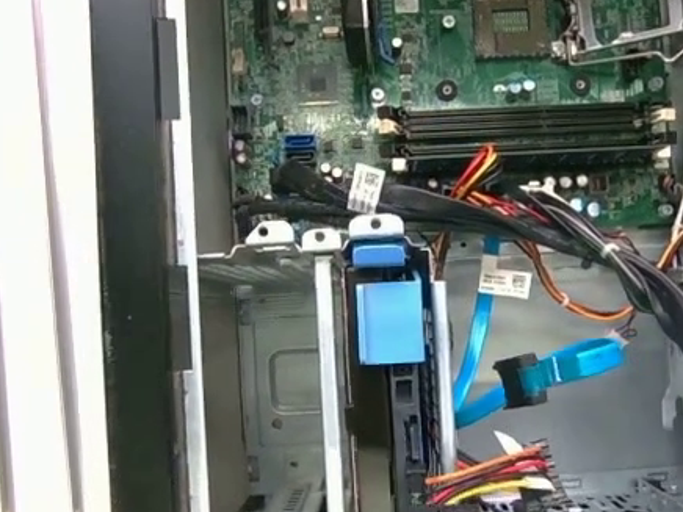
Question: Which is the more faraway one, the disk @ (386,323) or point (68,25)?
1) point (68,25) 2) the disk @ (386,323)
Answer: 1)

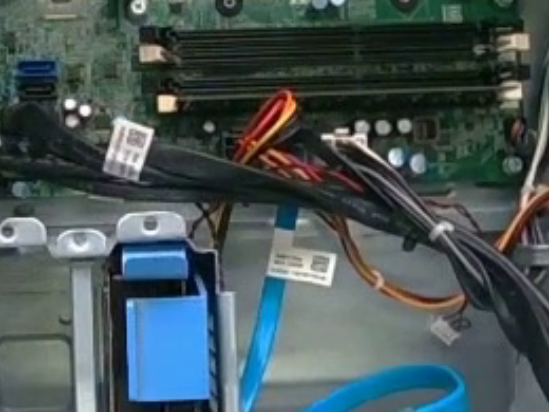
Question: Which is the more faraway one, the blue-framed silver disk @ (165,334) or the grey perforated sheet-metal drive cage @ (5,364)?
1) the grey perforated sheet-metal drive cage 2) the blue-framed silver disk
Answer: 1)

